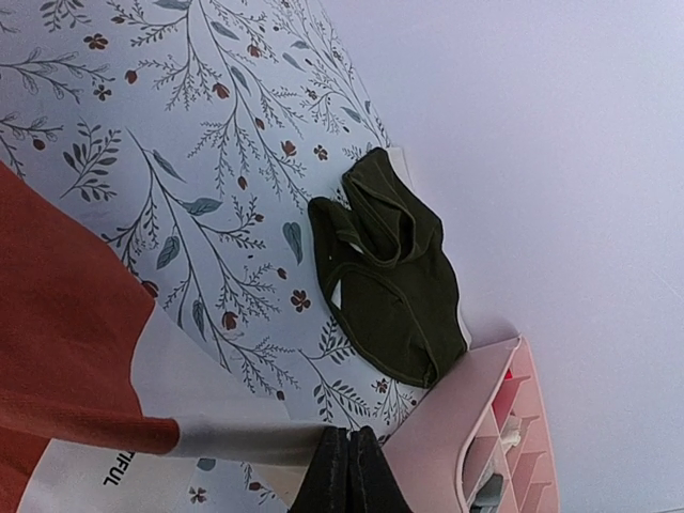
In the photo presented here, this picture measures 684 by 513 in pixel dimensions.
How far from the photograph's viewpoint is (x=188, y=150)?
218mm

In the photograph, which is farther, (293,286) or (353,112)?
(353,112)

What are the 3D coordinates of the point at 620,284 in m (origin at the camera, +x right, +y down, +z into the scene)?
(0.300, 0.034, 0.316)

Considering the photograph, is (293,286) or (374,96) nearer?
(293,286)

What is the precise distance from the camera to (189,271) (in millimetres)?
197

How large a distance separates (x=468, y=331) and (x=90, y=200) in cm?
40.9

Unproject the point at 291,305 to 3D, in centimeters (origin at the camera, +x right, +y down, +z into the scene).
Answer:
(-3.6, 3.5, 24.8)

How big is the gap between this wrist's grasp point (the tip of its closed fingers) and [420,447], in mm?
176

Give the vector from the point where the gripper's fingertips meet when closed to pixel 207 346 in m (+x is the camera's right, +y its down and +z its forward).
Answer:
(-0.079, 0.000, 0.099)

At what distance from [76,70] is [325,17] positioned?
1.160ft

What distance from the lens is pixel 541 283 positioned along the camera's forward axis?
370 mm

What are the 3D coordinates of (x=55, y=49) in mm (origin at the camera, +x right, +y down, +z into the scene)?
(-182, -128, 153)

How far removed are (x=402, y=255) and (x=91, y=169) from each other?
25.8 centimetres

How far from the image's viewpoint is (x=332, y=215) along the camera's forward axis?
274 millimetres

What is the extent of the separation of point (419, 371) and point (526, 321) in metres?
0.158

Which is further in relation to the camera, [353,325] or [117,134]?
[353,325]

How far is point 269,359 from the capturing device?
0.221m

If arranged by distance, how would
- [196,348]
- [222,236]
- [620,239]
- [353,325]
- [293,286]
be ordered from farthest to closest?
[620,239] > [353,325] > [293,286] > [222,236] > [196,348]

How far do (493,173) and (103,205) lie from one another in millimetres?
365

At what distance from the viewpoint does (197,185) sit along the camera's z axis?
0.217 meters

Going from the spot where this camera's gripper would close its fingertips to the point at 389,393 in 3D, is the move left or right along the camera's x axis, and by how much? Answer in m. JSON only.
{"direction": "right", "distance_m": 0.038}

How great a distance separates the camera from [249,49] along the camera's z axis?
0.289 metres

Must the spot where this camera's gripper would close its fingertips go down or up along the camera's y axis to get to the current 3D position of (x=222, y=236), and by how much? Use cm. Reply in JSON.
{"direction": "up", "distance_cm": 6.3}

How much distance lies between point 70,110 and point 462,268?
0.412 metres

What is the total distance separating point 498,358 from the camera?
1.062ft

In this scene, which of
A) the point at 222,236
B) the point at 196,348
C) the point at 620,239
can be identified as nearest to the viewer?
the point at 196,348

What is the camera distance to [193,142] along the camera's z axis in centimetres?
22.2
